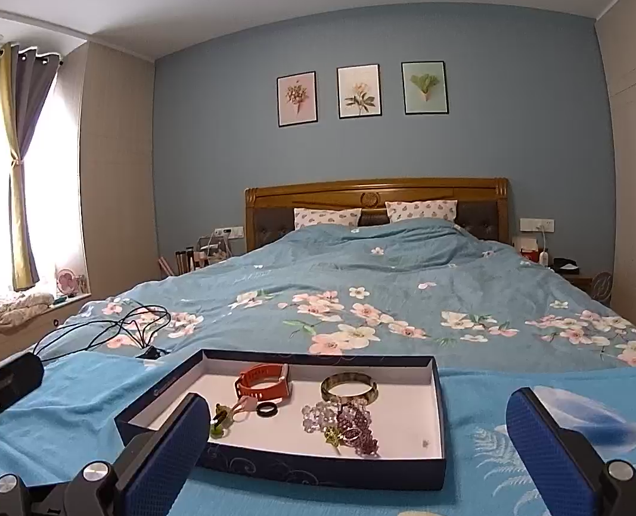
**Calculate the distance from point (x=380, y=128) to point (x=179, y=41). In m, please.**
1.87

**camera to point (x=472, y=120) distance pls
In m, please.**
2.18

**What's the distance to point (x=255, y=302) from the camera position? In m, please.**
0.94

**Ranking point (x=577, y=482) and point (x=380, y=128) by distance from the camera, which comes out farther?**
point (x=380, y=128)

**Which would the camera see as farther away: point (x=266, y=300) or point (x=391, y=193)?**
point (x=391, y=193)

